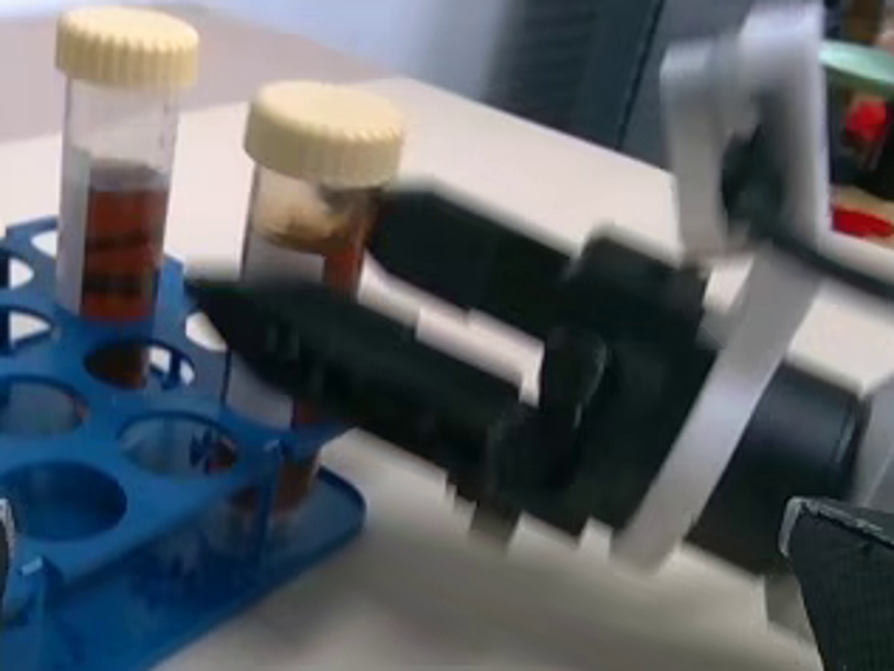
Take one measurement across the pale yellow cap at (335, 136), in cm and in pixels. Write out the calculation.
True span ~ 3.2 cm
Endpoints: (250, 119), (400, 149)
Apparent span = sqrt((400 - 250)**2 + (149 - 119)**2) = 153 px
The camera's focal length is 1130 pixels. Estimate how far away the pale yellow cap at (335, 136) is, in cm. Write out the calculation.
Distance from the camera = focal length * true span / apparent span = 1130 * 3.2 / 153 = 23.6 cm
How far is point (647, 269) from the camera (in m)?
0.24
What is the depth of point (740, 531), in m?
0.24
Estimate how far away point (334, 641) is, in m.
0.27
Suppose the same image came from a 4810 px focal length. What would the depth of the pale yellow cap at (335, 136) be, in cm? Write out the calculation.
Distance from the camera = focal length * true span / apparent span = 4810 * 3.2 / 153 = 100.6 cm
